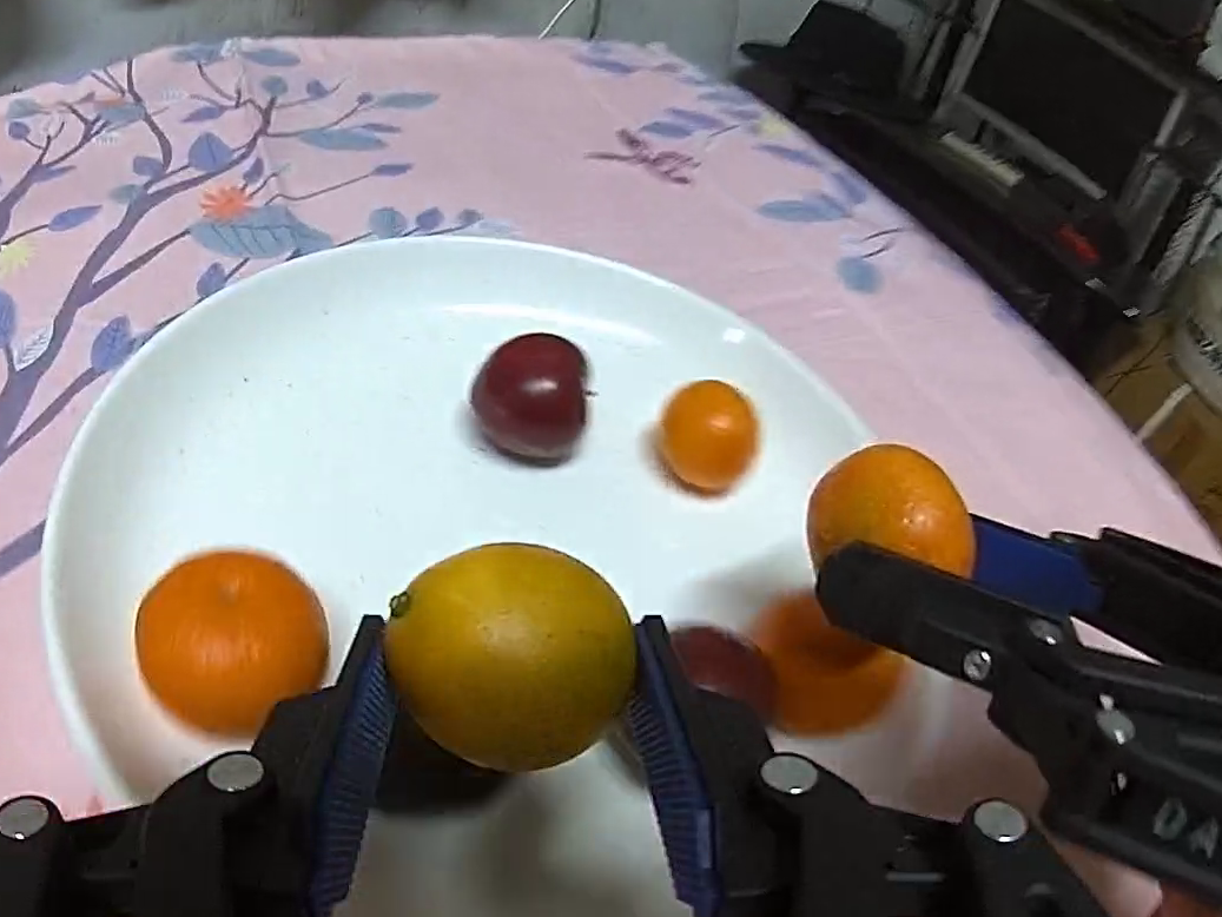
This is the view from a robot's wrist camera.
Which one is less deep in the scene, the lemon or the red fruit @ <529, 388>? The lemon.
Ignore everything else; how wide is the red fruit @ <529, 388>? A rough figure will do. 35 mm.
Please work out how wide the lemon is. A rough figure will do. 37 mm.
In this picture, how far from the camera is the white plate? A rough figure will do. 231 mm.
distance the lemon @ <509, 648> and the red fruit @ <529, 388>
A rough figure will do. 128 mm.
